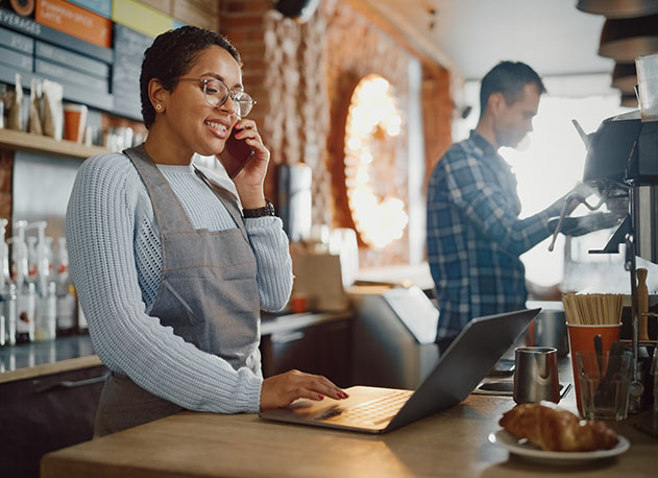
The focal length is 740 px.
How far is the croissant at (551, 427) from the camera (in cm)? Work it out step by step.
Opposite edges: (501, 416), (615, 445)
Actual span: about 16.7 cm
Span in the image = sqrt((615 - 501)^2 + (445 - 416)^2) = 118 px
Depth = focal length * actual span / span in the image = 740 * 16.7 / 118 = 104.7 cm
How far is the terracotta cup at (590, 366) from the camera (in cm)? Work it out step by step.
Opposite edges: (583, 325), (581, 414)
Actual span: about 17.8 cm
Span in the image = sqrt((583 - 581)^2 + (414 - 325)^2) = 89 px
Depth = focal length * actual span / span in the image = 740 * 17.8 / 89 = 148.0 cm
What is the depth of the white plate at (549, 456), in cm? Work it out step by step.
Opposite edges: (489, 442), (628, 449)
Actual span: about 19.2 cm
Span in the image = sqrt((628 - 489)^2 + (449 - 442)^2) = 139 px
Depth = focal length * actual span / span in the image = 740 * 19.2 / 139 = 102.2 cm
